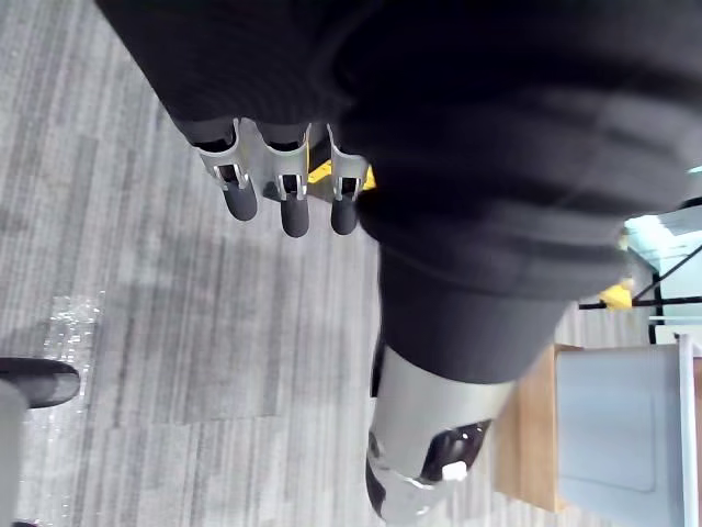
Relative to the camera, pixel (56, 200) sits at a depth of 19.7 inches.
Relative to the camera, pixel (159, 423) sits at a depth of 21.4 inches.
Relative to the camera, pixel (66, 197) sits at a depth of 20.0 inches.
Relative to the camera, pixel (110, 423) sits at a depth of 20.0 inches.
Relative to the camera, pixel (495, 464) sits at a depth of 46.7 inches.
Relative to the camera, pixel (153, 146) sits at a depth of 22.8 inches.
